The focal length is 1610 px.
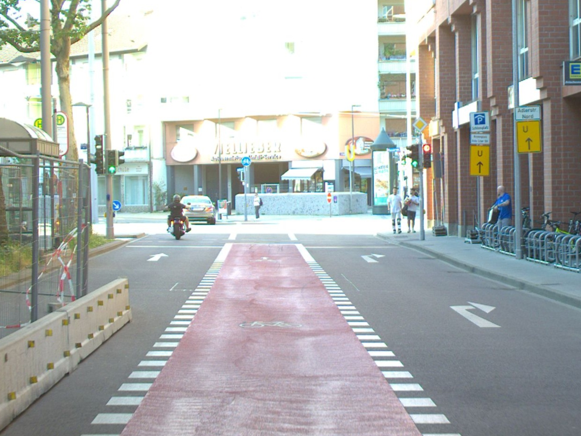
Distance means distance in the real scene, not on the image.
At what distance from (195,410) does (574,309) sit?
1130 cm

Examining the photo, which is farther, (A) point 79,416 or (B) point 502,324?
(B) point 502,324

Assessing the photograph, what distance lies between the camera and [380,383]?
44.8ft

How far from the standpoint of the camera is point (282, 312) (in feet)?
71.3

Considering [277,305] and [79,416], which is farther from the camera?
[277,305]

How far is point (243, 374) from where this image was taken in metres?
14.4

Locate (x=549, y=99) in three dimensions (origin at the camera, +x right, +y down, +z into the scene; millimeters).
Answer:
(6527, -2962, 40364)

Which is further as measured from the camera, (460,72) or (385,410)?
(460,72)

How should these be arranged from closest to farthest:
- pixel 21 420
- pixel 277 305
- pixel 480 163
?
pixel 21 420, pixel 277 305, pixel 480 163

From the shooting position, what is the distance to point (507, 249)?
39.7m

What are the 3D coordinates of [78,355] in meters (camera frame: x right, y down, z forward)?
(-1.84, 1.18, 13.98)

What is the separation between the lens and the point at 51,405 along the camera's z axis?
12.1m

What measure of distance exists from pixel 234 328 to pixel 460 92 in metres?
39.1

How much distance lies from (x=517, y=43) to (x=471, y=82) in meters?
13.2

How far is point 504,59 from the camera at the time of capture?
4477 centimetres

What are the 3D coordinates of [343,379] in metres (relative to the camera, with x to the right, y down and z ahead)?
(0.46, 1.39, 13.97)

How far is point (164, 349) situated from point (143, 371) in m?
2.01

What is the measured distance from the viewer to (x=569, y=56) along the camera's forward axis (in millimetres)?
36760

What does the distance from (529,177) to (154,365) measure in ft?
99.2

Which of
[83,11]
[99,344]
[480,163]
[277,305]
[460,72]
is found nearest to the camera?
[99,344]

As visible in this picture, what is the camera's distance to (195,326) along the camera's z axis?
1932 cm

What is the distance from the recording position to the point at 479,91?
2119 inches

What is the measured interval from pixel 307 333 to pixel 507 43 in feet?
88.8
